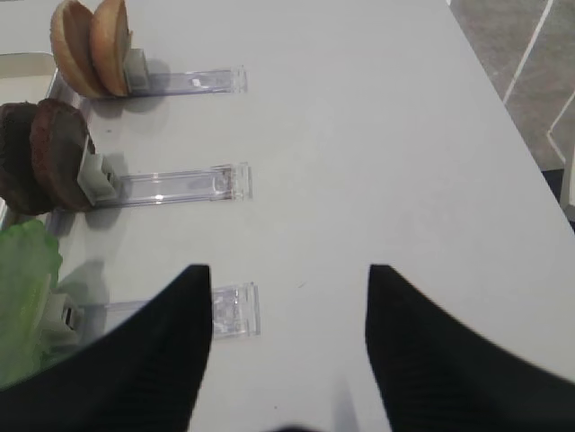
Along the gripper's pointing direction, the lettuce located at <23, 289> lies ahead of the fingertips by 123 mm.
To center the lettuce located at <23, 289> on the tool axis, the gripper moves 158 mm left and 77 mm down.
